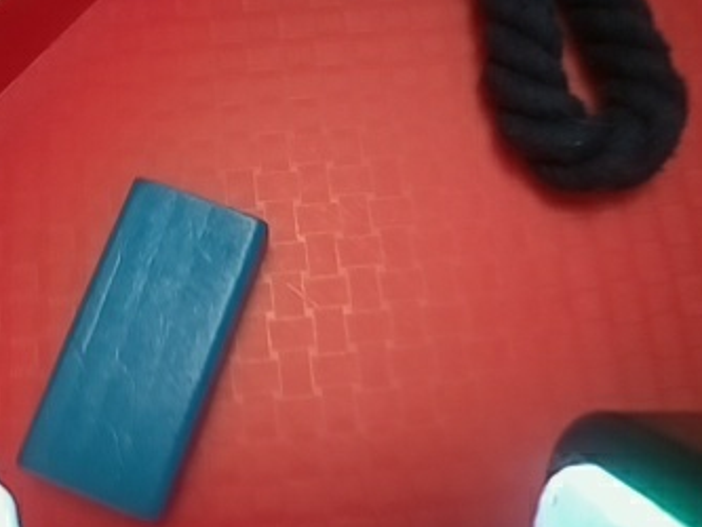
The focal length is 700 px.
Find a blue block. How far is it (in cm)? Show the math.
Location: (146, 346)
Edges: (86, 498), (201, 199)
Apparent size = √((201 − 86)² + (498 − 199)²) = 320 px
True size ≈ 6.2 cm
Distance = focal length × true size ÷ apparent size = 700 × 6.2 ÷ 320 = 13.6 cm
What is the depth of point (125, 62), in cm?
16.8
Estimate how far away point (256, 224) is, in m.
0.14
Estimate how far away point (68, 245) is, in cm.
15.7
